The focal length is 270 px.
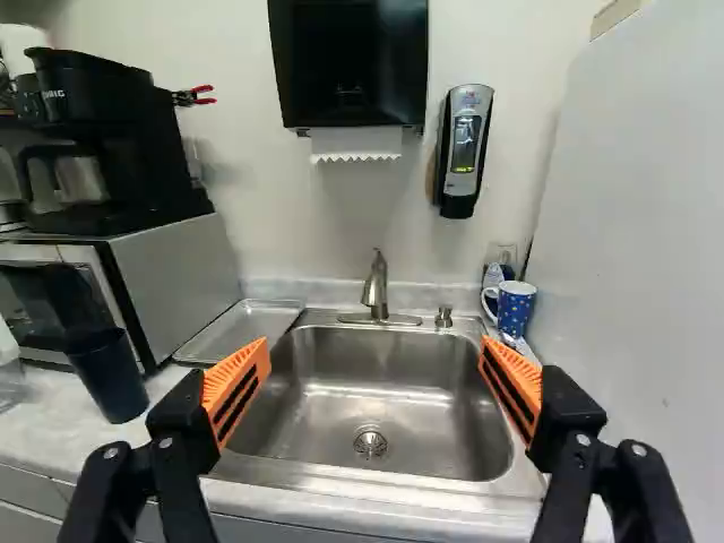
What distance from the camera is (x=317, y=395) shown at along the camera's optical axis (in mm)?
823

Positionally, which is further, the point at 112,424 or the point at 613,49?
the point at 112,424

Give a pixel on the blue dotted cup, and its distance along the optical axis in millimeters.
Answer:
[516, 307], 703 millimeters

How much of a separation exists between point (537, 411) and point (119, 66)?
2.770ft

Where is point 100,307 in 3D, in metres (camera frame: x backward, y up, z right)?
(-0.522, -0.049, -0.536)

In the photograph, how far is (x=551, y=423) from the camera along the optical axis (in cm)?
11.1

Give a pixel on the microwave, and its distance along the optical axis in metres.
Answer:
(171, 283), 0.637 metres

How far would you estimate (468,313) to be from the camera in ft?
2.85

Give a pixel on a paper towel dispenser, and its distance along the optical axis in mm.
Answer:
(352, 67), 496 mm

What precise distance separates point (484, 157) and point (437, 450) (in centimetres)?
73.1

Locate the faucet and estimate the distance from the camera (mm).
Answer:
[378, 290], 597 mm

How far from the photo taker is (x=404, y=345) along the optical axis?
2.612 feet

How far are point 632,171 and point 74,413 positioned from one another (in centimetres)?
109.5

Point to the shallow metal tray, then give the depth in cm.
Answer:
[240, 328], 80.2 cm

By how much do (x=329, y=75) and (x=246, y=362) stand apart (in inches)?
22.14

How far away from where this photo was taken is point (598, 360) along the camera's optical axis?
1.509 ft

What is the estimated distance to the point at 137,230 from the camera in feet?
1.88

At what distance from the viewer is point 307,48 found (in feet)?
1.61

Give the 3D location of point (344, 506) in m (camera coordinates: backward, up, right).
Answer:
(-0.379, -0.317, -0.039)

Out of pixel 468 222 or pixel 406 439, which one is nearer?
pixel 406 439

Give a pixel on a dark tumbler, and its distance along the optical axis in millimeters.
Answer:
[111,373], 466 millimeters

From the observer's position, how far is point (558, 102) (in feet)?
2.10
